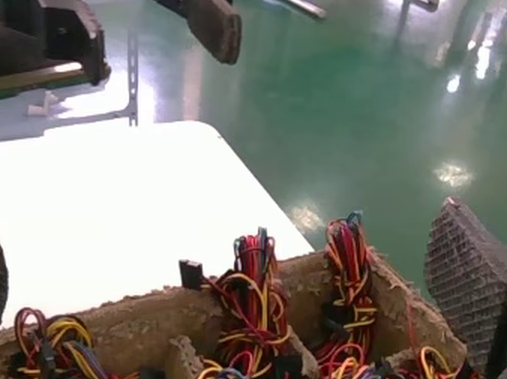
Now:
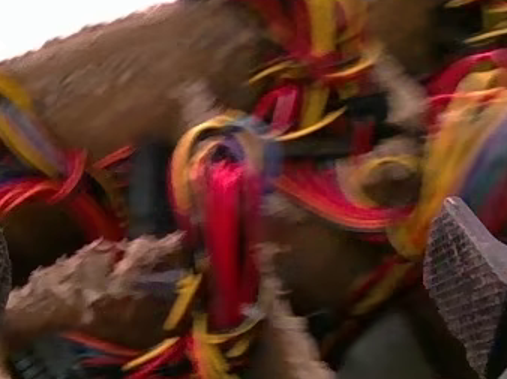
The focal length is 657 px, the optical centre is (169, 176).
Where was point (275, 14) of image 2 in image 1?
[237, 301]
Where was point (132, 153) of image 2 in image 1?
[139, 377]
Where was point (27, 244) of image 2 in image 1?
out of view
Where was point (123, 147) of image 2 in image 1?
[133, 373]
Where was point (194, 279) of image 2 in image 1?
out of view
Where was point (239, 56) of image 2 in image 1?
[211, 321]
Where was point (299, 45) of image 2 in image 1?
[252, 322]
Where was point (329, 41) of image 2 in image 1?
[268, 320]
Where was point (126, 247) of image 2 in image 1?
out of view
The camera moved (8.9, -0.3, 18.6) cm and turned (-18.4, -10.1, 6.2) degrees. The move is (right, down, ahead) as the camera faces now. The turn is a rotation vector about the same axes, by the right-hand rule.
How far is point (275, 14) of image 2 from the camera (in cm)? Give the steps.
Same point in image 1: (237, 301)
Lens distortion: small
Without the rotation = (237, 301) rotated by (18.4, 10.1, -6.2) degrees = (359, 74)
Shift in x = 359 - 275 = 84 px
Pixels from centre = 359 - 169 = 190 px
Depth = (focal length × move right - pixels from centre × move ahead) / shift = (657 × 8.9 - 190 × 18.6) / 84 = (5847.3 - 3534) / 84 = 2313.3 / 84 = 27.5 cm
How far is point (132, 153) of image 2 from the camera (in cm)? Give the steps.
Same point in image 1: (139, 377)
Lens distortion: small
Without the rotation = (139, 377) rotated by (18.4, 10.1, -6.2) degrees = (265, 157)
Shift in x = 265 - 132 = 133 px
Pixels from centre = 265 - 169 = 96 px
Depth = (focal length × move right - pixels from centre × move ahead) / shift = (657 × 8.9 - 96 × 18.6) / 133 = (5847.3 - 1785.6) / 133 = 4061.7 / 133 = 30.5 cm
